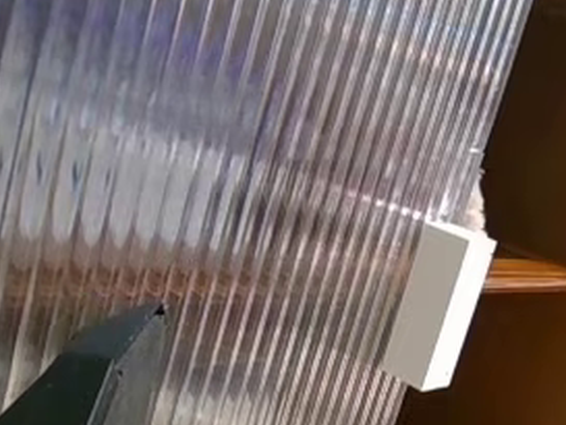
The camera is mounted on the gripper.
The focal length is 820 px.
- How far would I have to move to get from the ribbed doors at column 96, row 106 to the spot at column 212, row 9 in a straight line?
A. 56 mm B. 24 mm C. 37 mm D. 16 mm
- C. 37 mm
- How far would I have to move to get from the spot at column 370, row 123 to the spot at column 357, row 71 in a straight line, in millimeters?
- 18 mm
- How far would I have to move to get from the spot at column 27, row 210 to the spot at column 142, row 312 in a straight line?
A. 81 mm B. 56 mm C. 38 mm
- A. 81 mm
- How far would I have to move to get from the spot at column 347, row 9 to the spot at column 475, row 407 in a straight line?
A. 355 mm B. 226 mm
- A. 355 mm
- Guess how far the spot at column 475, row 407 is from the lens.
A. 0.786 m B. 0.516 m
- B. 0.516 m
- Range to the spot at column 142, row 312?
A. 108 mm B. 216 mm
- A. 108 mm
